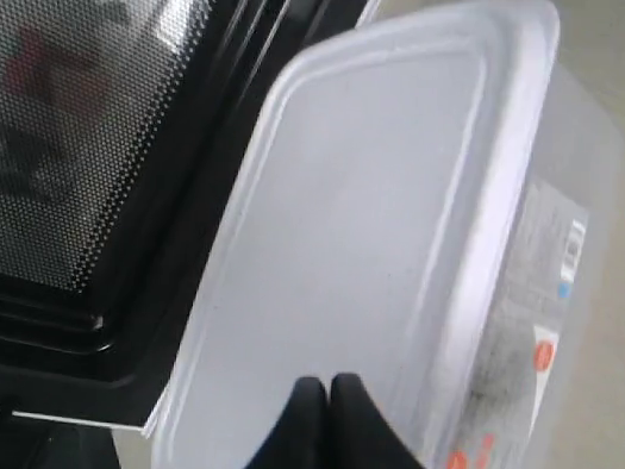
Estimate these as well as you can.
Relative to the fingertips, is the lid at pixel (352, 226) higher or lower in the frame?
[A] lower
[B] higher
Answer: [B]
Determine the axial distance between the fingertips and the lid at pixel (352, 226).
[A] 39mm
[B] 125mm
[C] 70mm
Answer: [C]
